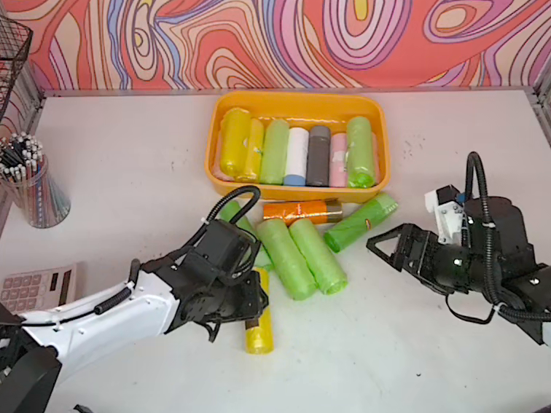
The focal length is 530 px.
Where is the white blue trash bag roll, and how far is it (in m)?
(297, 171), 1.029 m
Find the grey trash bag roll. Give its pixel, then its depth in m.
(319, 140), 1.089 m
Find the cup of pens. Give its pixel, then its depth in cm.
(20, 166), 87.1 cm
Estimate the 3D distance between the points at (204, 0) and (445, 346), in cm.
77.9
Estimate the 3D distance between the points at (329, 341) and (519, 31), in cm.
76.8
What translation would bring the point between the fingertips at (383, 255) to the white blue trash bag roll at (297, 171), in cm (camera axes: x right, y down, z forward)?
-12.3, -11.9, 20.1
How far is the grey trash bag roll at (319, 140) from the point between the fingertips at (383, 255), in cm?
32.6
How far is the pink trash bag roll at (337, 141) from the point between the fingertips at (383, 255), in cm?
30.4
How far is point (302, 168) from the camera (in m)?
1.039
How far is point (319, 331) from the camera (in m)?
0.885
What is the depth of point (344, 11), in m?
1.113
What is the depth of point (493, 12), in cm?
111.4
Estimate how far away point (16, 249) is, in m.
0.979
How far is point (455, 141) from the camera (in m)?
1.143
